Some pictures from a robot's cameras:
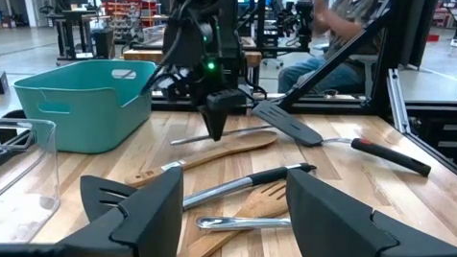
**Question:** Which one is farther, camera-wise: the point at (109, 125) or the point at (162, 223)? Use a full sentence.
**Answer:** Comparing the point at (109, 125) with the point at (162, 223), the object at greater depth is the point at (109, 125).

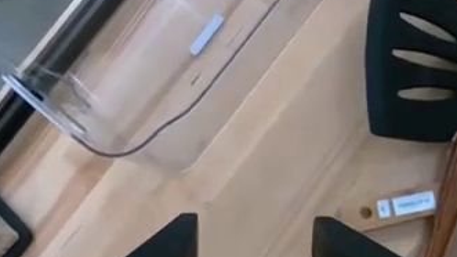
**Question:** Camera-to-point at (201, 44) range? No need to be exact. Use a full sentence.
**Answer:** Seen from the camera, the point at (201, 44) lies at a depth of 39 cm.

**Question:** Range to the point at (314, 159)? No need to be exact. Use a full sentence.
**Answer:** Judging by eye, the point at (314, 159) is 34 cm from the camera.

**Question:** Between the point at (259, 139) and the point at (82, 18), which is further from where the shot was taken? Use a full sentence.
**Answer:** Of the point at (82, 18) and the point at (259, 139), the more distant from the viewpoint is the point at (82, 18).

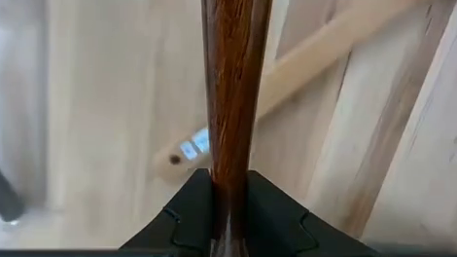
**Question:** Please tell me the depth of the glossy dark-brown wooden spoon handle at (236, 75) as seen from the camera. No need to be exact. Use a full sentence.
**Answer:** Judging by eye, the glossy dark-brown wooden spoon handle at (236, 75) is 8 cm from the camera.

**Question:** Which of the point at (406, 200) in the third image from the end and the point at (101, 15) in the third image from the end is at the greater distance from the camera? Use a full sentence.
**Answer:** Of the pair the point at (406, 200) in the third image from the end and the point at (101, 15) in the third image from the end, the one farther out is the point at (101, 15) in the third image from the end.

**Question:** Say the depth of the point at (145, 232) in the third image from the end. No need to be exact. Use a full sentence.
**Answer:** The distance between the lens and the point at (145, 232) in the third image from the end is 6 cm.

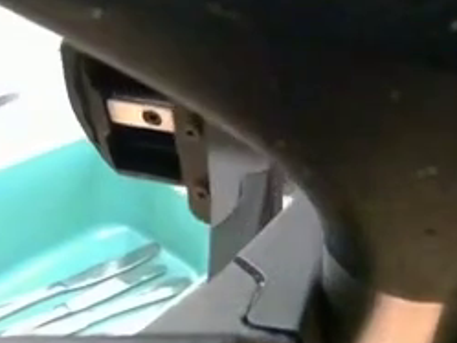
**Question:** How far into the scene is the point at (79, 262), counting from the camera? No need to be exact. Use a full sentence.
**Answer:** The depth of the point at (79, 262) is 64 cm.

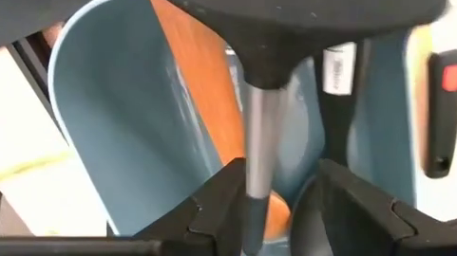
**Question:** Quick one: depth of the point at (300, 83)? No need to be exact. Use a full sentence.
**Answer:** The point at (300, 83) has a depth from the camera of 26 cm.

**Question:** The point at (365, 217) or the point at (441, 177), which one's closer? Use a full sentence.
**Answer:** Between the point at (441, 177) and the point at (365, 217), the one more in the foreground is the point at (365, 217).

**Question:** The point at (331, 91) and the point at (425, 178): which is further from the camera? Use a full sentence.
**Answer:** Ranking the point at (331, 91) and the point at (425, 178) by depth, the farther comes out as the point at (425, 178).

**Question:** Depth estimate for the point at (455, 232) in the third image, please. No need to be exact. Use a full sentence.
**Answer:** The camera is separated from the point at (455, 232) in the third image by 22 cm.

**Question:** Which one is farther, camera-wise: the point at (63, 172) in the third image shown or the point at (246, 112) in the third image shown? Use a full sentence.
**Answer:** When the point at (63, 172) in the third image shown and the point at (246, 112) in the third image shown are compared by camera distance, the farther is the point at (63, 172) in the third image shown.

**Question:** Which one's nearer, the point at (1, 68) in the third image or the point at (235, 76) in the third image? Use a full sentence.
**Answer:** Comparing the point at (1, 68) in the third image with the point at (235, 76) in the third image, the nearer to the camera is the point at (235, 76) in the third image.

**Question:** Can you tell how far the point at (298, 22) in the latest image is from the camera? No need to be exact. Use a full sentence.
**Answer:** Looking through the camera, the point at (298, 22) in the latest image is about 6 cm away.

